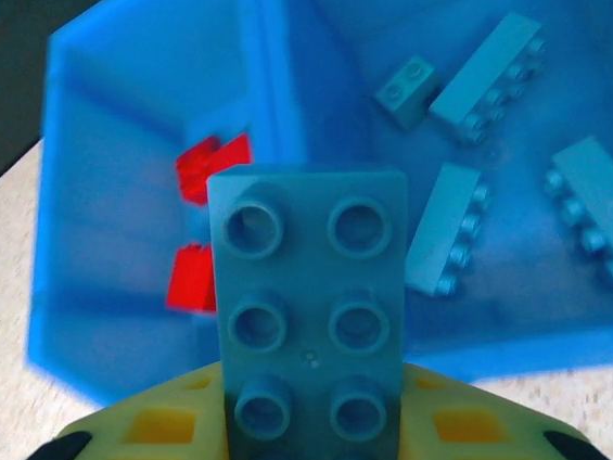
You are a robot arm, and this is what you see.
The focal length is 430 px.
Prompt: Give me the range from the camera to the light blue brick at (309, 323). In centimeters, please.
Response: 6.9 cm

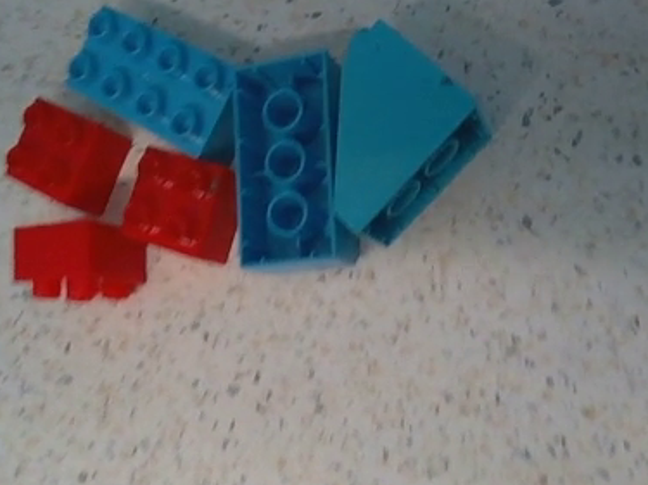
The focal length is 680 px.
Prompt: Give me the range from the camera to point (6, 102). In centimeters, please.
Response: 28.3 cm

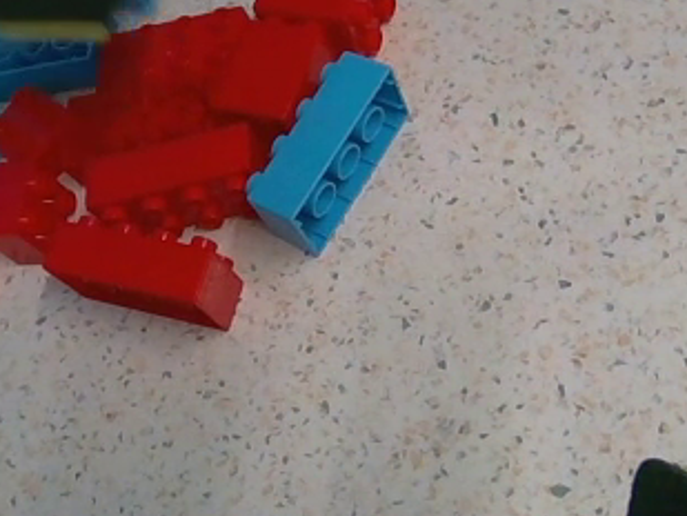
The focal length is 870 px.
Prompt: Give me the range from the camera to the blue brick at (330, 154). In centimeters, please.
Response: 28.6 cm

